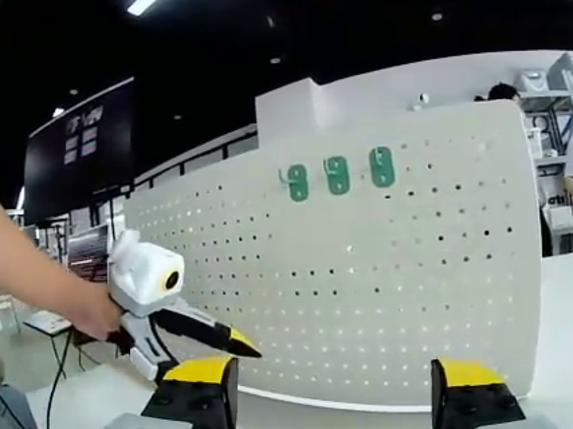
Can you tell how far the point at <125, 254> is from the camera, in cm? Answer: 24.8 cm
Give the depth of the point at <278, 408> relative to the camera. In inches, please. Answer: 13.9 in
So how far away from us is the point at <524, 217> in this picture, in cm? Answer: 21.7 cm
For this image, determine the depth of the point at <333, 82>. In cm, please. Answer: 295.0 cm
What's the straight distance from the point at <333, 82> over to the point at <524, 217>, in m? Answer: 3.130 m
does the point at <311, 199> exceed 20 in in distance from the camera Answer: No
